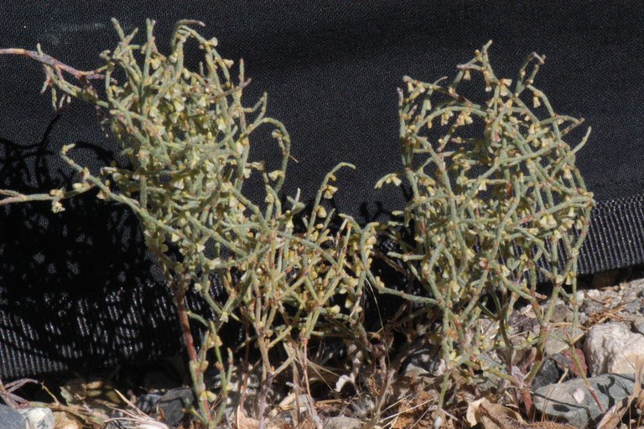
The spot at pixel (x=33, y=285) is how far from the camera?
Approx. 70.4cm.
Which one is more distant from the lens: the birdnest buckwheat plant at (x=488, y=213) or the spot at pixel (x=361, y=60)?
The spot at pixel (x=361, y=60).
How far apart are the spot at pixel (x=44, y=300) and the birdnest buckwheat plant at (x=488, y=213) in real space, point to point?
Approx. 27.0cm.
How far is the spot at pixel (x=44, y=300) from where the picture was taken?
Approx. 70.1cm.
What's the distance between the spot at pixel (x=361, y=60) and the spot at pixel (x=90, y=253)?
Approx. 20.5cm.
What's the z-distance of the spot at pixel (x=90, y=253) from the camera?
Approx. 71.0cm.
